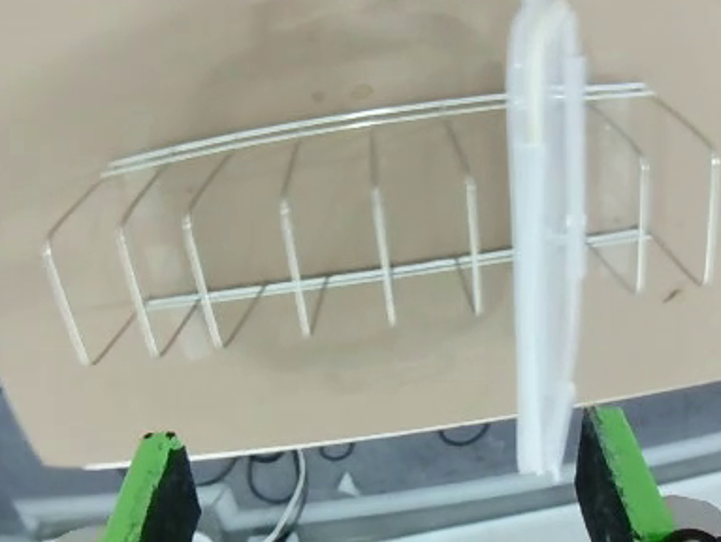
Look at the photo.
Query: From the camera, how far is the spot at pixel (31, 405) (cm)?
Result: 44.3 cm
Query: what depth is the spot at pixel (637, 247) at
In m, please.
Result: 0.383 m
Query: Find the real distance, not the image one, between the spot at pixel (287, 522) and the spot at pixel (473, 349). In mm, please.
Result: 1358 mm
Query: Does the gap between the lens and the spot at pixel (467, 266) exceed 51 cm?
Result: no
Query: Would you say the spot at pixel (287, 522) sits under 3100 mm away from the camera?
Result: yes
